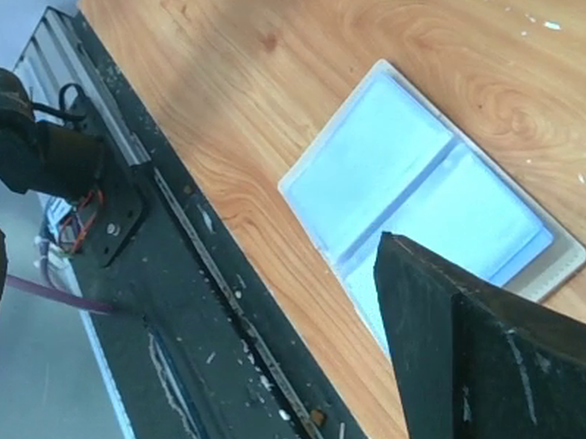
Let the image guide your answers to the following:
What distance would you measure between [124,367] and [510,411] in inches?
16.66

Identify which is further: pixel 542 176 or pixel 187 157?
pixel 187 157

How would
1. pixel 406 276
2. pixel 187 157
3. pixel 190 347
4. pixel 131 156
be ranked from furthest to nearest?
1. pixel 131 156
2. pixel 187 157
3. pixel 190 347
4. pixel 406 276

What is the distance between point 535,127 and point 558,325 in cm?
23.5

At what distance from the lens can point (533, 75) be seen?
31.5 centimetres

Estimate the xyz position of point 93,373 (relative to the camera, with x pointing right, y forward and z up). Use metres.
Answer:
(-0.160, 0.499, -0.123)

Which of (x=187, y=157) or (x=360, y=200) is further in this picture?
(x=187, y=157)

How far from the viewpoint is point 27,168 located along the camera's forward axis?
18.92 inches

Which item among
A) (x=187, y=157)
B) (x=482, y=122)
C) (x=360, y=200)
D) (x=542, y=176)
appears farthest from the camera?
(x=187, y=157)

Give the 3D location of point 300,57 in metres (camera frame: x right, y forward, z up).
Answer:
(0.004, 0.425, 0.110)

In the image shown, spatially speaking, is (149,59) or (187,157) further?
(149,59)

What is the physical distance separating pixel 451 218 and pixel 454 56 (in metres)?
0.092

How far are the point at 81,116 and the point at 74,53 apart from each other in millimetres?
104

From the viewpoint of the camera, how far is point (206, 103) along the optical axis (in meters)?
0.484

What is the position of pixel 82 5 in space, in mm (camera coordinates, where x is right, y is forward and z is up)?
(-241, 684, 246)

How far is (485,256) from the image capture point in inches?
11.86

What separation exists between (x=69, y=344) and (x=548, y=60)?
42.6cm

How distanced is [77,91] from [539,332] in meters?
0.618

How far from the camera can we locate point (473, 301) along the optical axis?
103mm

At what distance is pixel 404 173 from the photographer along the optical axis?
340 millimetres

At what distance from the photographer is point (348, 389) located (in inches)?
13.60

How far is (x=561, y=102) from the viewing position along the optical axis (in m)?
0.303

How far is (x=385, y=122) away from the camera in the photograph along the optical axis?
0.353 metres
